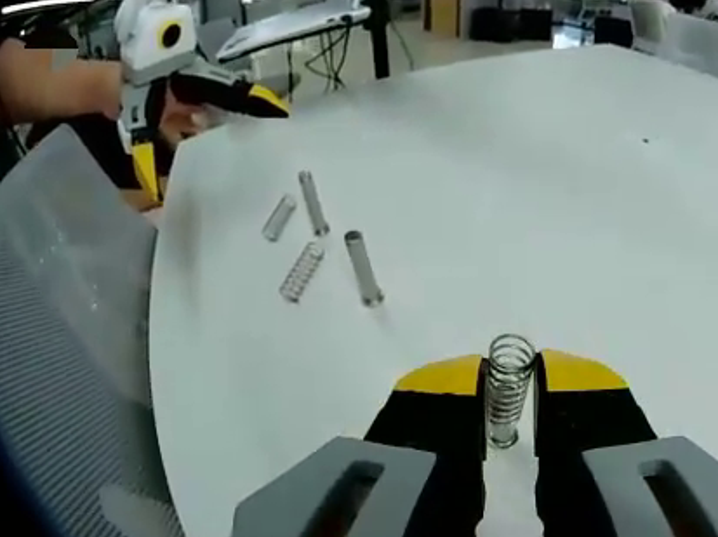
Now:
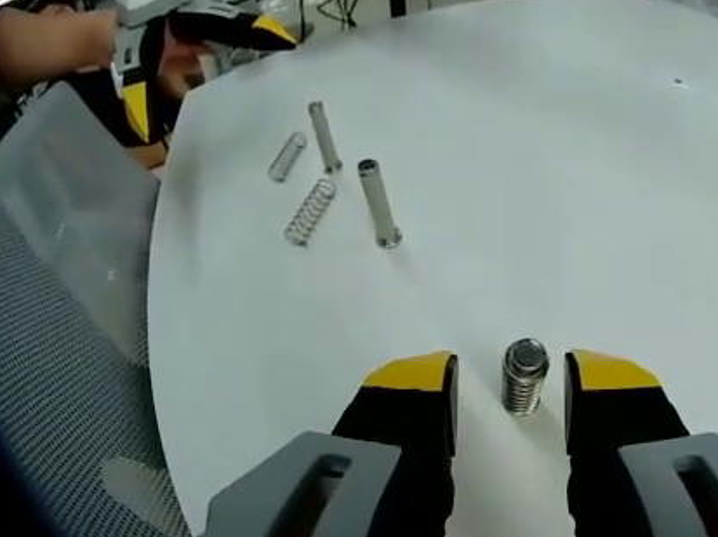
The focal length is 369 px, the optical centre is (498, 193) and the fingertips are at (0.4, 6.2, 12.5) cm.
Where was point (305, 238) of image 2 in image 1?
[297, 295]
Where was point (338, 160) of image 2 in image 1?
[325, 224]
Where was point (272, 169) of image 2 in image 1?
[265, 228]
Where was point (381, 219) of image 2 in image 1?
[365, 281]
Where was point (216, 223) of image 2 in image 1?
[214, 275]
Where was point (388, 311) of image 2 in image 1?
[371, 362]
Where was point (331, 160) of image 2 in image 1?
[319, 224]
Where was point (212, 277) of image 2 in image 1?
[212, 325]
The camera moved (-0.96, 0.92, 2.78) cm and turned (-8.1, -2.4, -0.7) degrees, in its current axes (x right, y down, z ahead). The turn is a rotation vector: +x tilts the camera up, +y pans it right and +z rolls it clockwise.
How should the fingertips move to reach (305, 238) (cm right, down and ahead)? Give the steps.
Match in image 1: (297, 295)
Lens distortion: too large to triangulate
Depth by eye ≈ 22.0 cm
Right of the camera ≈ -12.8 cm
Down from the camera ≈ 3.0 cm
From the fingertips = (right, down, depth) - fingertips = (-12.8, 3.0, 22.0) - (0.4, 6.2, 12.5) = (-13.2, -3.2, 9.5) cm
Is that point where the fingertips would close? no
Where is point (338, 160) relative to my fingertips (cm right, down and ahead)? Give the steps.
Match in image 1: (325, 224)
Lens distortion: too large to triangulate
Depth by eye ≈ 27.4 cm
Right of the camera ≈ -12.8 cm
Down from the camera ≈ -2.6 cm
From the fingertips = (right, down, depth) - fingertips = (-12.8, -2.6, 27.4) - (0.4, 6.2, 12.5) = (-13.2, -8.8, 14.9) cm
Is that point where the fingertips would close? no
